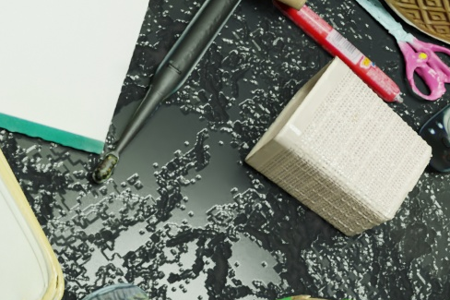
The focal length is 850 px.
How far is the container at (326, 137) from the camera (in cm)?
67.8
